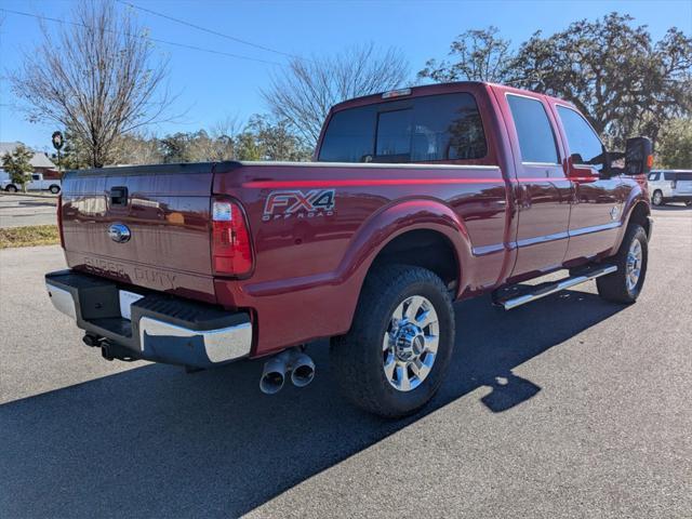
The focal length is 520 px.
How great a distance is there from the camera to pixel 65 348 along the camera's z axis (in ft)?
14.2

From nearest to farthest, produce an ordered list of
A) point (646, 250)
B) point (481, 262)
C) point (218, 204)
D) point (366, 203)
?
point (218, 204) → point (366, 203) → point (481, 262) → point (646, 250)

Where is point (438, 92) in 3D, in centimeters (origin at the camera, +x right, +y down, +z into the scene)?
(72, -130, 401)

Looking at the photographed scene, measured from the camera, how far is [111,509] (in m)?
2.27

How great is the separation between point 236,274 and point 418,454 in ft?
4.46

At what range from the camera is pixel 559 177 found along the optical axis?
14.1 feet

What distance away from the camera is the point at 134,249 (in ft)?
9.07

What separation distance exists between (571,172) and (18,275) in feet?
23.8

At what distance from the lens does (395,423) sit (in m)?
3.05

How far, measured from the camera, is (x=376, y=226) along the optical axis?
2756 millimetres

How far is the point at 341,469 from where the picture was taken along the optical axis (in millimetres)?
2574

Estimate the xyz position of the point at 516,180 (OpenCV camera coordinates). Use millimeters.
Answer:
(1249, -583, 3789)

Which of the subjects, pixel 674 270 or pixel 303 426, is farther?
pixel 674 270

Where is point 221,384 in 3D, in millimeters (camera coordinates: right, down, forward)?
(-882, 882, 3648)

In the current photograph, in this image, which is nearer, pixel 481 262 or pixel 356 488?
pixel 356 488

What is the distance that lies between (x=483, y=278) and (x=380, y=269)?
98 cm

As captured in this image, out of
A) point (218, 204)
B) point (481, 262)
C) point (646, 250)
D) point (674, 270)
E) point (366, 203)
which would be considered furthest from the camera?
point (674, 270)

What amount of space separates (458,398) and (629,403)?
106 cm

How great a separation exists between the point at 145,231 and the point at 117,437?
1.19 metres

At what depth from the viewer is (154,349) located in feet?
7.99

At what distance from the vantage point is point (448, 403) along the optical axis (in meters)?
3.29

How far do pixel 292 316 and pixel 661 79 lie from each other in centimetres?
3649

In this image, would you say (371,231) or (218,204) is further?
(371,231)
